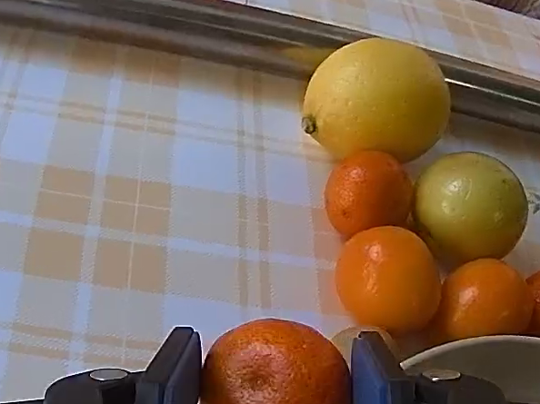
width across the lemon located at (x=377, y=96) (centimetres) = 6
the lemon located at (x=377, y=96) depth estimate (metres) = 0.26
